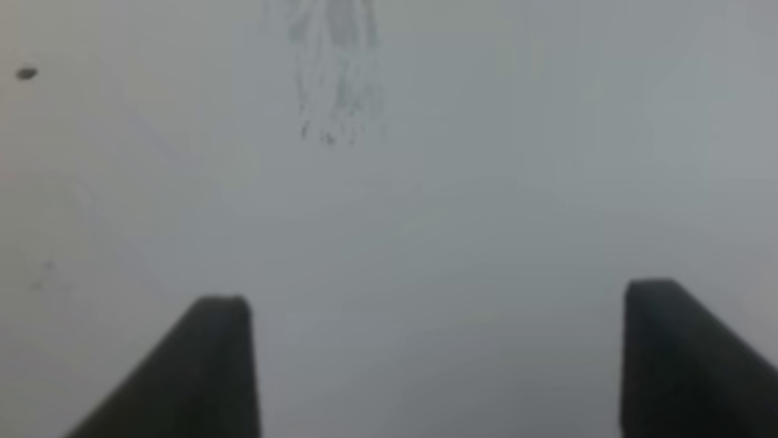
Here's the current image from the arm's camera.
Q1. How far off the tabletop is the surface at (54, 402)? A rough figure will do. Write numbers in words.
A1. zero inches

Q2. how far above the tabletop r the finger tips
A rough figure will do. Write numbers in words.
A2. nine inches

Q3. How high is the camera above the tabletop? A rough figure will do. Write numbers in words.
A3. fourteen inches

